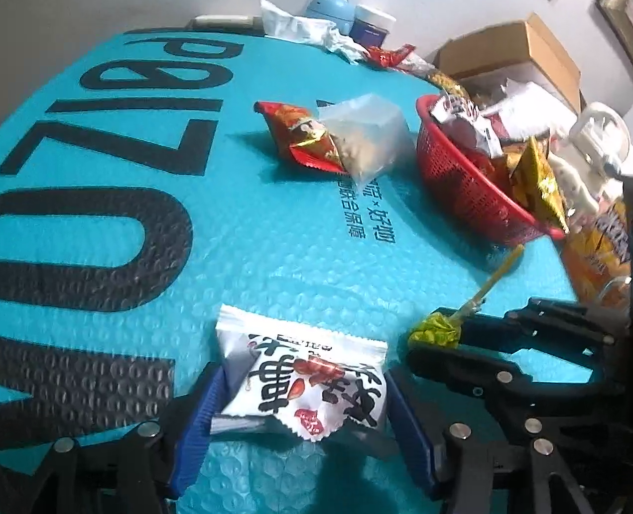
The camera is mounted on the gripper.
What depth would a depth sensor at the camera report for the surface at (147, 79) (centimeters)?
23.6 cm.
Which lies at a shorter distance from the camera: the surface at (462, 167) or the surface at (469, 77)?
The surface at (462, 167).
Work out how far the surface at (173, 162) is from the camera's viewpoint. [centimeters]
17.7 cm.
Give the depth of the surface at (137, 371) relative to the camera. [centimeters]
10.4 cm.
How far is the surface at (147, 79) to the surface at (173, 162) (centimeters)?
15.4 cm.
Is the camera closer to the surface at (245, 153) than to the surface at (346, 366)? True or false?
False.
